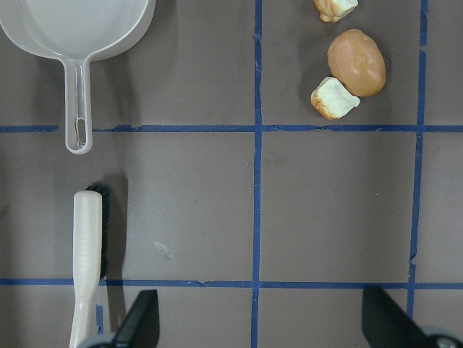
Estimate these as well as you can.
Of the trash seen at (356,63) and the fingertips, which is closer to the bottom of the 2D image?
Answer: the fingertips
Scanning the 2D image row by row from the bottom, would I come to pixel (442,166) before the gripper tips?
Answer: no
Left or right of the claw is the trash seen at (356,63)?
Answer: right
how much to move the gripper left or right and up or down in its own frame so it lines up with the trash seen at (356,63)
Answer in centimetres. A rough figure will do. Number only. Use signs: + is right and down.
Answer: (15, -17)
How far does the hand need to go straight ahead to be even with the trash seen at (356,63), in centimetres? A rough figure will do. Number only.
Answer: 30
